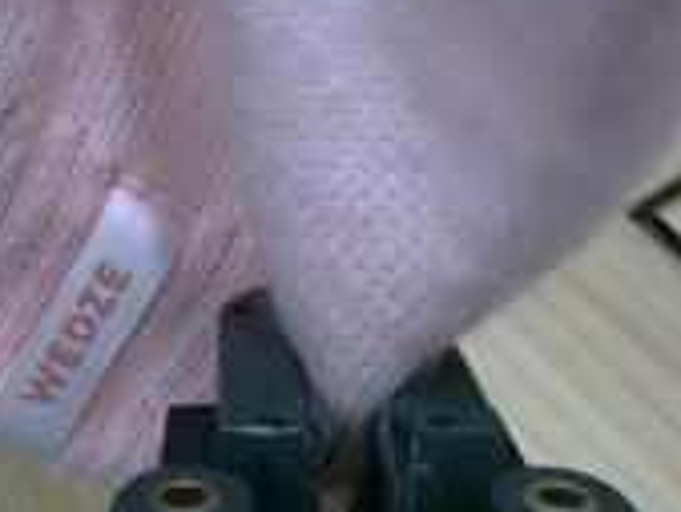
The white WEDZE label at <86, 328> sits 12 centimetres from the camera.
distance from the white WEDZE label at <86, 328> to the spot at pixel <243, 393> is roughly 4 centimetres
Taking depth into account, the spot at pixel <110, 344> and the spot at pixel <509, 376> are 13 centimetres apart.
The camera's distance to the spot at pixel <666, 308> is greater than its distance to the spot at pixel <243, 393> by 15 centimetres.
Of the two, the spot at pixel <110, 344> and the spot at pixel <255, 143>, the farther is the spot at pixel <110, 344>.
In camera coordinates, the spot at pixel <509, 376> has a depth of 22 centimetres.
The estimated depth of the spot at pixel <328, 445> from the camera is 9 centimetres.
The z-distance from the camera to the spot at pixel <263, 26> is 8 centimetres.
